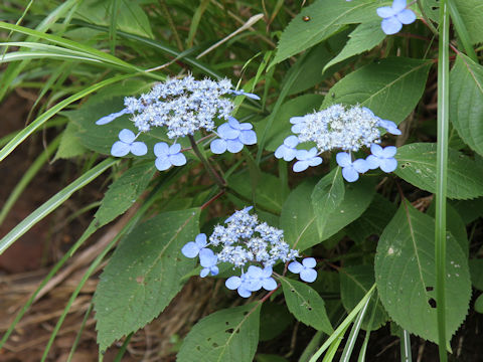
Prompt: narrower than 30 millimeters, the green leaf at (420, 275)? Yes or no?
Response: no

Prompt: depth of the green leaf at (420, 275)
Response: around 501 millimeters

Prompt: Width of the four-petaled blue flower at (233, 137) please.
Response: around 27 millimeters

